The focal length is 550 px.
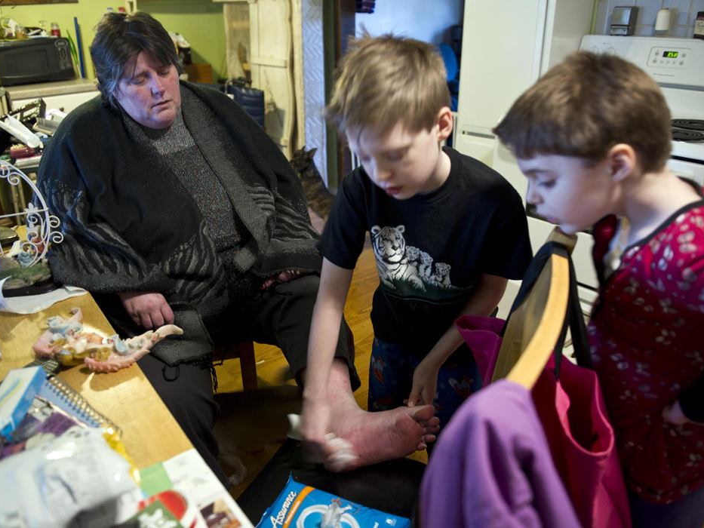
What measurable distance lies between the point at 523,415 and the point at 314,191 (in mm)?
3024

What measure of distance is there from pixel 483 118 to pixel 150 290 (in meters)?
1.68

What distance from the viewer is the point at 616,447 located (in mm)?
752

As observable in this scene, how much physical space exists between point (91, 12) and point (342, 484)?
12.3ft

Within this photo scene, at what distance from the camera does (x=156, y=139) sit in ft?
5.04

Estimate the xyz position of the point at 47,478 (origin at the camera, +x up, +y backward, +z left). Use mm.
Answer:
(-244, -623, 346)

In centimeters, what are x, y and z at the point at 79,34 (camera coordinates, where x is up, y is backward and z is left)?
(151, -360, 179)

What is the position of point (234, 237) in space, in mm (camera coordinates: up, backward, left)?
(77, -1581, 339)

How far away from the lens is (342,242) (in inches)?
41.1

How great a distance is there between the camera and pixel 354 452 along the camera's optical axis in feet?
3.30

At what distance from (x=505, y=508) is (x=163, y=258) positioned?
48.5 inches

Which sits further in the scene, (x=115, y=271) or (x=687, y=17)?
(x=687, y=17)

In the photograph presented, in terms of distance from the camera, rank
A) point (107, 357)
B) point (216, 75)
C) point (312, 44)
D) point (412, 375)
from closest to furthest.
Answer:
point (107, 357) → point (412, 375) → point (312, 44) → point (216, 75)

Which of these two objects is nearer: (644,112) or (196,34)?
(644,112)

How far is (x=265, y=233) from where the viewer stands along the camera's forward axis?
158 cm

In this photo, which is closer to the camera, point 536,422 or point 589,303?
point 536,422

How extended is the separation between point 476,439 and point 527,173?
382 mm

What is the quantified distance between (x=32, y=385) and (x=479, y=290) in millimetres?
771

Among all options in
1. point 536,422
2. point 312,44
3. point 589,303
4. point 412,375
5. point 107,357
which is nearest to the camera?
point 536,422

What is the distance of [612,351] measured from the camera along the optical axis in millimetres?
737

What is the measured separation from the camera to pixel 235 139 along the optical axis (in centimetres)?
165

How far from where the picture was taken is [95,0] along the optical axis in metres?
3.60

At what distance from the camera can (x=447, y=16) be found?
174 inches
